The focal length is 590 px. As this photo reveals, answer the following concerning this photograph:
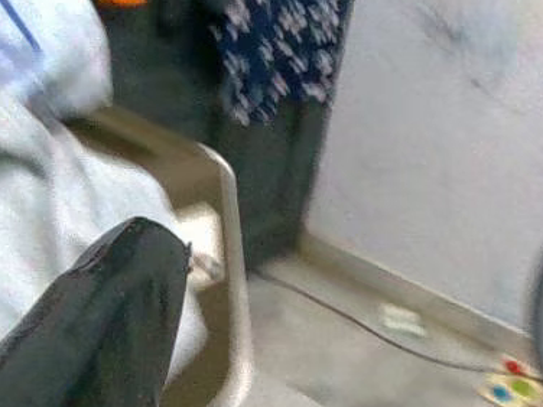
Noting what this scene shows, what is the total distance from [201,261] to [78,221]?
0.395 feet

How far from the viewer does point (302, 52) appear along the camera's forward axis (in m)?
1.168

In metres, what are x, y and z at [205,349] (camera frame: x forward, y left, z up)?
(0.412, 0.045, -0.103)

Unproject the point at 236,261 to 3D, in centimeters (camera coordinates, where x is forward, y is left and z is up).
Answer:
(44.1, 2.6, -4.4)

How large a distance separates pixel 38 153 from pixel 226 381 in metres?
0.221

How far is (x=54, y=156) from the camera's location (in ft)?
1.035

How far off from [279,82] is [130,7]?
0.353m

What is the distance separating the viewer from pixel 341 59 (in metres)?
1.419

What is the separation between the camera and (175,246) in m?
0.098

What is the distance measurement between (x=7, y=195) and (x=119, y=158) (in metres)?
0.147

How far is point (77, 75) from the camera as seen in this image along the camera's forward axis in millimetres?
439

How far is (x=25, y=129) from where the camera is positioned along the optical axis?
309 mm

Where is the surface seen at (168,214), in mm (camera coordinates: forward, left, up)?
(371, 63, -7)

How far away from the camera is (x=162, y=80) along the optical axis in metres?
0.986

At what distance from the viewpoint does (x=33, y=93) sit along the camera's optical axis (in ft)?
1.327

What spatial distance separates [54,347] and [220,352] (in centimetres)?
37.7

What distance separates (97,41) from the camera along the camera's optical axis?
0.458 m

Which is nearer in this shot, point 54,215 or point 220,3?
point 54,215
